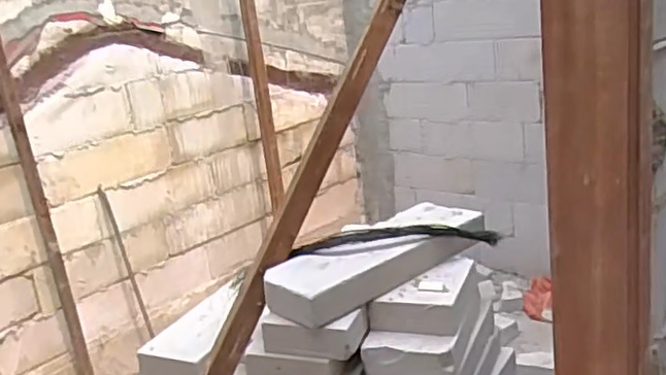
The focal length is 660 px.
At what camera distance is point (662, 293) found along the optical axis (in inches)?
36.00

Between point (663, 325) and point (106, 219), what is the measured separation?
2.274 meters

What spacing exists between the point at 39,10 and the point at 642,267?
2.275 metres

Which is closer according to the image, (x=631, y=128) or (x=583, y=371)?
(x=631, y=128)

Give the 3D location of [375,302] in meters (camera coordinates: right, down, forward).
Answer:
(0.095, 0.255, 1.459)

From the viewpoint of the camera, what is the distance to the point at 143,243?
9.362ft

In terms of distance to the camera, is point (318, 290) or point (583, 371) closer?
point (583, 371)

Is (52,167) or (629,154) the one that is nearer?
(629,154)

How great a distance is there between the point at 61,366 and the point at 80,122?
968 millimetres

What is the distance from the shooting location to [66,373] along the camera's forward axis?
8.591 feet

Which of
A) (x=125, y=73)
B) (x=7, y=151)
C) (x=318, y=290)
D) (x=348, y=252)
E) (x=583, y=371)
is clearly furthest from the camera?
(x=125, y=73)

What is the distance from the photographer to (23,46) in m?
2.350

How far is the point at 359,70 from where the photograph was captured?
60.16 inches

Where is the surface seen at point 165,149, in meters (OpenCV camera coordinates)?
(-0.731, -0.164, 2.869)

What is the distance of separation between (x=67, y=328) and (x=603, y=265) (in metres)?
2.340

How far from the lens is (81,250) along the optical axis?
2.632m

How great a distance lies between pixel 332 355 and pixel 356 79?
2.054ft

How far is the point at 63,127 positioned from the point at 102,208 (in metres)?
0.376

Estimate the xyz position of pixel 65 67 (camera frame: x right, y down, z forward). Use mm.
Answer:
(-1010, -454, 2484)

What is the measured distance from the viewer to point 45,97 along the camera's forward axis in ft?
7.965

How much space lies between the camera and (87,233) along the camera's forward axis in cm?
264.1

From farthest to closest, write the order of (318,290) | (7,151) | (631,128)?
(7,151) > (318,290) > (631,128)

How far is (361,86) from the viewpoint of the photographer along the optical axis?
1.536m
